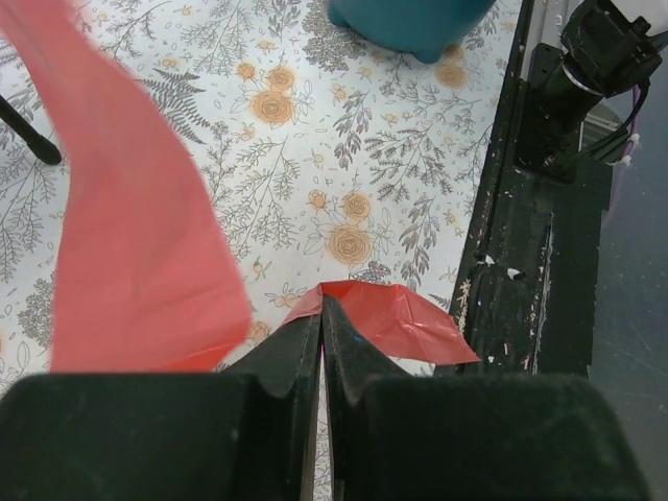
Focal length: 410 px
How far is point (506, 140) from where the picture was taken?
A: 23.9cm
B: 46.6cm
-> B
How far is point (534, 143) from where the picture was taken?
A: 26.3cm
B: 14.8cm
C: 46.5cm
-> C
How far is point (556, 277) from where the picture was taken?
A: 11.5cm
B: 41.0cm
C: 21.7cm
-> B
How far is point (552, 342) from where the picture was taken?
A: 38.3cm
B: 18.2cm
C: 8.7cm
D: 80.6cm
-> A
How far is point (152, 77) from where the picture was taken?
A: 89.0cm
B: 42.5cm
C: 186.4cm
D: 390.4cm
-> B
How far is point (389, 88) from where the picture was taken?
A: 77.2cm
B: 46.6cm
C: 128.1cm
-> B
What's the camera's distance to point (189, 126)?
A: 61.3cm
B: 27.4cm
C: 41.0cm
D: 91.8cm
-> C
